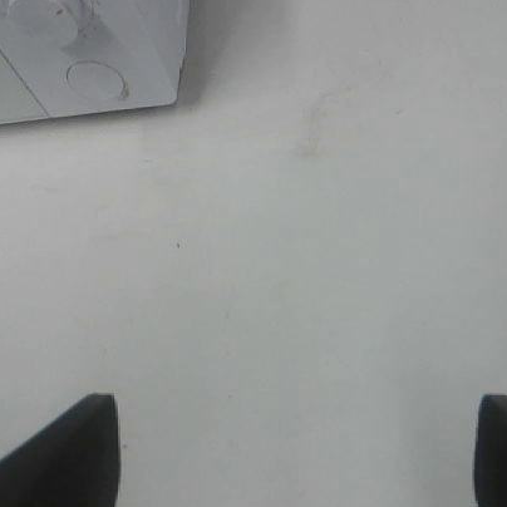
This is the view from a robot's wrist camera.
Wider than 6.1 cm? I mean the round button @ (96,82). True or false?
false
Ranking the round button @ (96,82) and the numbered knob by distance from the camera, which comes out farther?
the round button
